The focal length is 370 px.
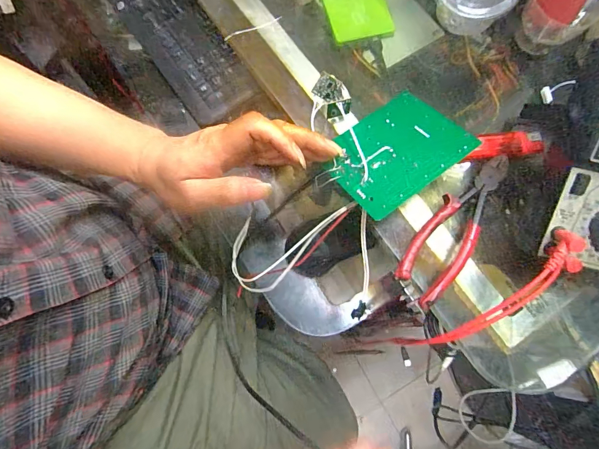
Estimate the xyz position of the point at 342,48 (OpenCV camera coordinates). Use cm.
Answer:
(4.8, -19.8, 41.6)

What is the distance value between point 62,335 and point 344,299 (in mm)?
275

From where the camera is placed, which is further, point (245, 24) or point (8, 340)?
point (245, 24)

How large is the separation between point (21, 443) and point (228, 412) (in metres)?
0.262

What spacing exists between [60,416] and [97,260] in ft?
0.417

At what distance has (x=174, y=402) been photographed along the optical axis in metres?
0.458

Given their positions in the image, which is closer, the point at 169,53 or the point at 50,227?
the point at 50,227

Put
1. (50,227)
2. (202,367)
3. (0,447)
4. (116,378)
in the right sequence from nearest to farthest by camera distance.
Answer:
(0,447)
(50,227)
(116,378)
(202,367)

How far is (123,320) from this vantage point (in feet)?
1.137

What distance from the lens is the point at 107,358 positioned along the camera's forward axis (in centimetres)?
33.0

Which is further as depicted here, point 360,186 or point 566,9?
point 566,9

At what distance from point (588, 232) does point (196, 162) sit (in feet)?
1.002

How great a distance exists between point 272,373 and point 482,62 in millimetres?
497

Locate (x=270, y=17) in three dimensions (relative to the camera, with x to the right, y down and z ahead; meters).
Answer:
(-0.031, -0.217, 0.387)

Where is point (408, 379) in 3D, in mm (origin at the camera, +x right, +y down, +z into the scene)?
(320, 455, 1085)

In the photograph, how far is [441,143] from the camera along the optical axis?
0.316 m

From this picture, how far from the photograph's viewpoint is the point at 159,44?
512mm

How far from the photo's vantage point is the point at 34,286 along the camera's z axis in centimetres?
26.0

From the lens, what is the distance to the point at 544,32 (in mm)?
362

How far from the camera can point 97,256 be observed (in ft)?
1.072

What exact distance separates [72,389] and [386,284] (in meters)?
0.329

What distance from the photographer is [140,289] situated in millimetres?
376

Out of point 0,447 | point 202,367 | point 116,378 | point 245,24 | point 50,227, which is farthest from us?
point 202,367
